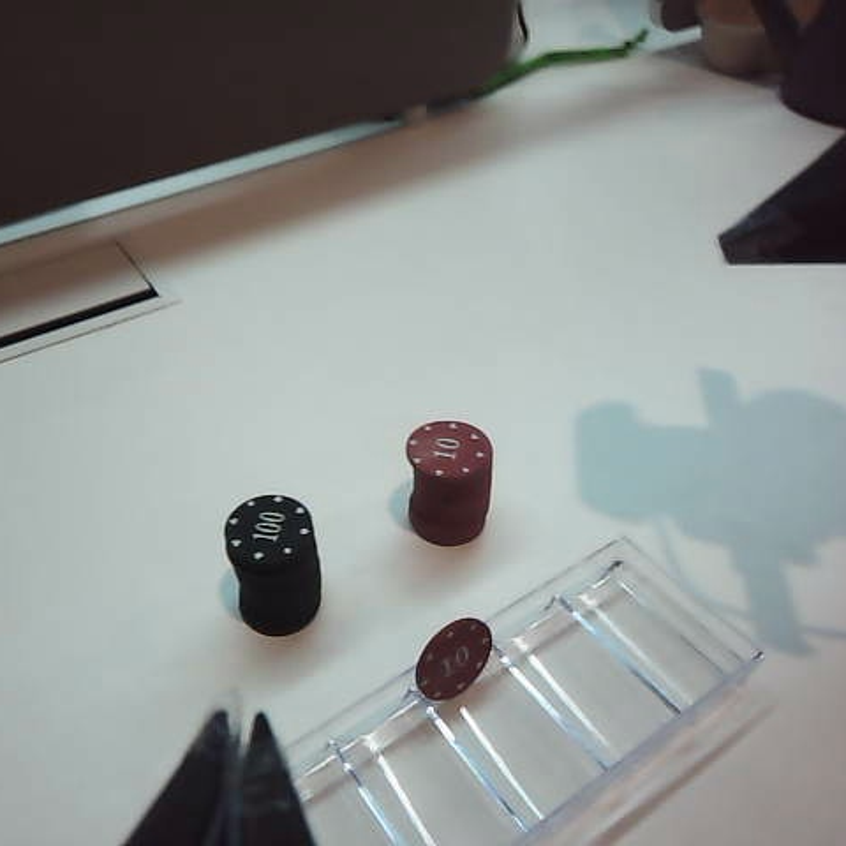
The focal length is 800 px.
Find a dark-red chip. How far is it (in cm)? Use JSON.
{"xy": [453, 656], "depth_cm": 32.8}
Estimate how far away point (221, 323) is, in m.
0.551
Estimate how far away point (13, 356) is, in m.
0.535
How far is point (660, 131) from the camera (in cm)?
73.9
